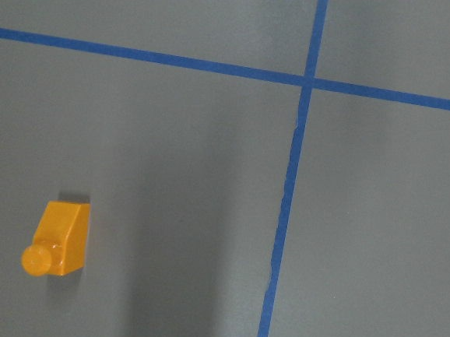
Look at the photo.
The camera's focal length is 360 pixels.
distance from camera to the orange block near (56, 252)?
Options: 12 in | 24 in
12 in
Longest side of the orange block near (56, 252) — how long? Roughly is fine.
3 in
